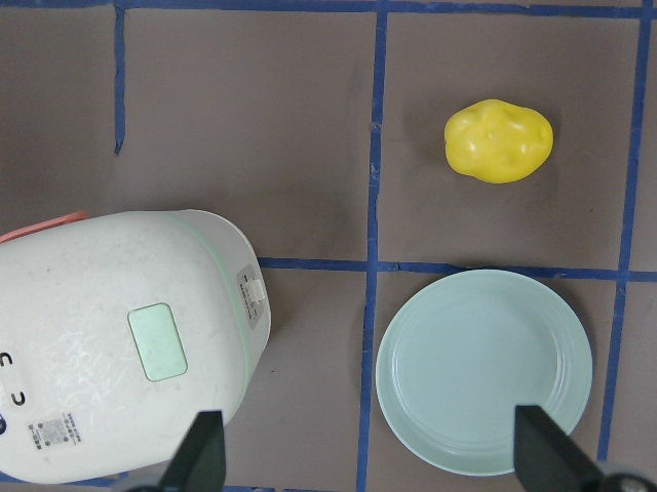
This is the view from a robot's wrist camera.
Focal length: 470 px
Compared with the fingertips, the cooker sits off to the side by 13.6 centimetres left.
Ignoring sideways offset, the cooker is ahead of the fingertips along the gripper's axis by 12.3 centimetres.
